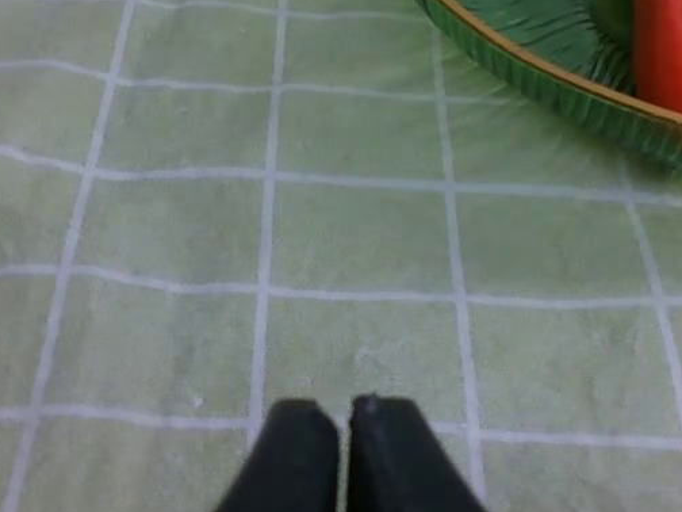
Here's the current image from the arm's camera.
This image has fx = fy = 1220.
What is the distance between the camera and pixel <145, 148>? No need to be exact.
33 centimeters
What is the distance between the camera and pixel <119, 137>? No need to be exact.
33 centimeters
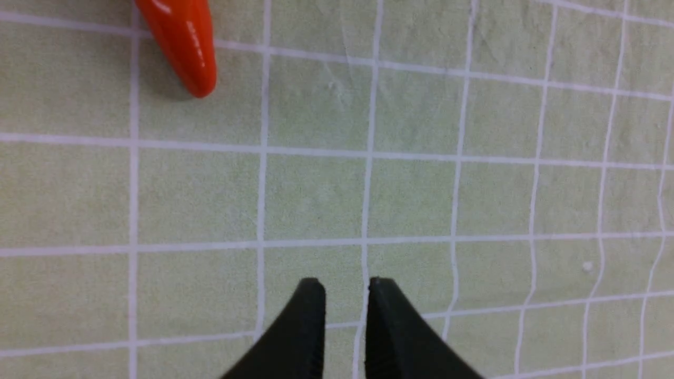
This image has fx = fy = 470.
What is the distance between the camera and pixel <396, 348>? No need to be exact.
8 centimeters
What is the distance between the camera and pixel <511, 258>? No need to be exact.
25 centimeters
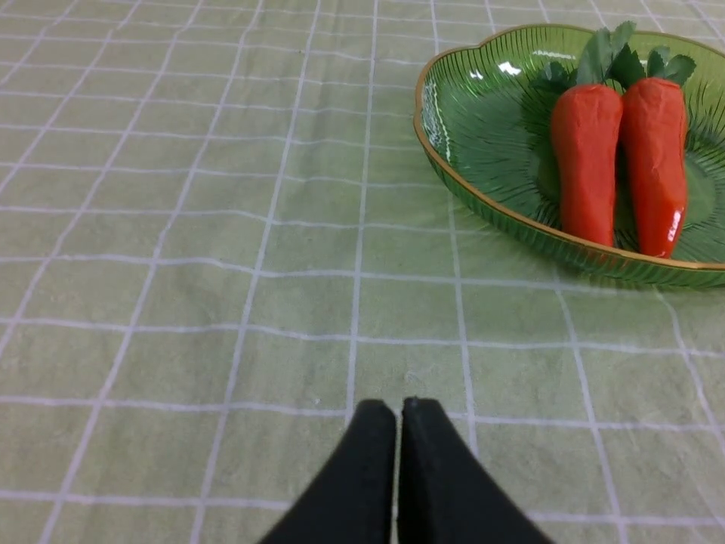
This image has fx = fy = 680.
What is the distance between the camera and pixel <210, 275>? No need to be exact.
32 centimeters
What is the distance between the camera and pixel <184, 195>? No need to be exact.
36 centimeters
